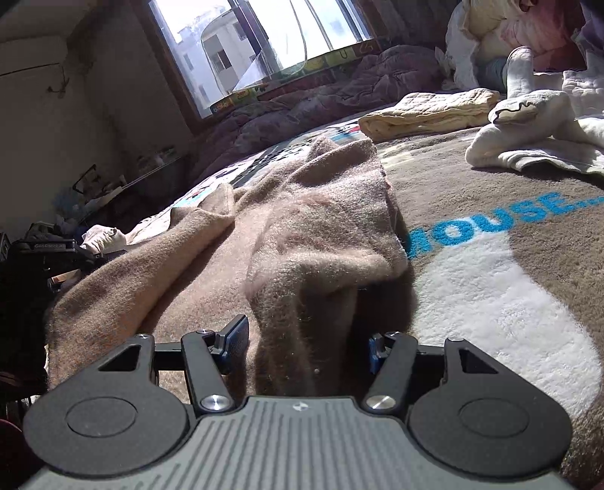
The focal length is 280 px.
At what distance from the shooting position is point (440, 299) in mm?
131

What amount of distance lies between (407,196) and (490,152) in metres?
0.10

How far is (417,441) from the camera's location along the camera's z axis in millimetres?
42

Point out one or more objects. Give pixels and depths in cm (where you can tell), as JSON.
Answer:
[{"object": "window", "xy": [264, 38]}, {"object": "folded cream cloth", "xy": [427, 109], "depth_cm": 41.9}]

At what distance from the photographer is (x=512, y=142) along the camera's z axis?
0.20 m

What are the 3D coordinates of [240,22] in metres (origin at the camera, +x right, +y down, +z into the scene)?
(-0.399, -1.597, 1.403)

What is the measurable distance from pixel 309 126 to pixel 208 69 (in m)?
0.99

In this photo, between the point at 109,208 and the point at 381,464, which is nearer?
the point at 381,464

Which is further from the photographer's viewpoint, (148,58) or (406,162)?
(148,58)

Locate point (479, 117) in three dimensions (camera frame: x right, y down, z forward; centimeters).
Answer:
(29.4, -22.6, 34.9)

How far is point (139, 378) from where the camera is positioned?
59 millimetres

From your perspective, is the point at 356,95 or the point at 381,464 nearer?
the point at 381,464

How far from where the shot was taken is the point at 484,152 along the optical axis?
0.22 metres

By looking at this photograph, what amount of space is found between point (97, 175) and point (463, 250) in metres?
2.17

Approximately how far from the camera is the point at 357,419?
5.1 cm

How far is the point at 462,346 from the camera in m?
0.08

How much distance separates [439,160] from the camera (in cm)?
29.0

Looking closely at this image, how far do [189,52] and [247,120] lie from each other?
81.9 centimetres
